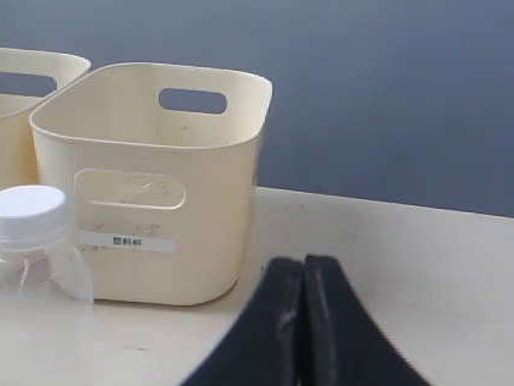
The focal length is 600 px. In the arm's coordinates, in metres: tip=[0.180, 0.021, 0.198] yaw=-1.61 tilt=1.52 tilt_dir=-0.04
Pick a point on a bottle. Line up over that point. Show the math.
Bottle: at (32, 324)
Going straight down, the gripper lands: below the image
Gap right in the image ≈ -0.127 m
Gap up in the image ≈ 0.147 m
Image right, in the arm's axes = (cos(yaw), sin(yaw)) = (cos(-1.61), sin(-1.61)) = (-0.039, -0.999)
Image up, in the arm's axes = (-sin(yaw), cos(yaw)) = (0.999, -0.039)
Move = gap right × image right + gap up × image up = -0.127 × (-0.039, -0.999) + 0.147 × (0.999, -0.039) = (0.152, 0.121) m
Goal = tip + move = (0.180, 0.021) + (0.152, 0.121) = (0.332, 0.142) m
Length of the move = √(0.152² + 0.121²) = 0.194 m
Already lined up (within 0.02 m)? 0.194 ≥ 0.02, so no
